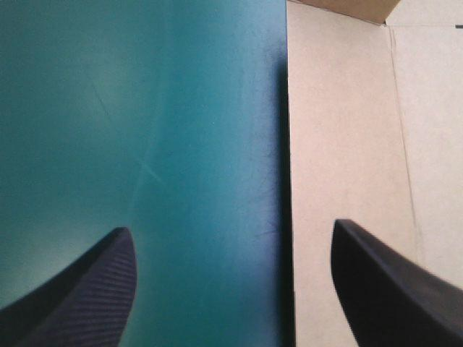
- Measured only along the gripper's pointing direction, how far away from the fingertips is the box at (x=347, y=130)?
[a] 36.2 centimetres [b] 75.9 centimetres [c] 17.3 centimetres [d] 8.3 centimetres
- c
- You're trying to reach the box at (x=347, y=130). Move left or right?
[a] right [b] left
- a
